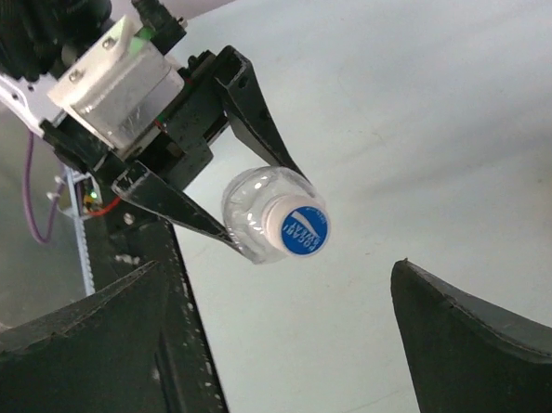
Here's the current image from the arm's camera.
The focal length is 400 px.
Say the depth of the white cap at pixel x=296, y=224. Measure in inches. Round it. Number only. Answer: 8
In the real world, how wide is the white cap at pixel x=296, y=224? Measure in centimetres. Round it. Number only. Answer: 3
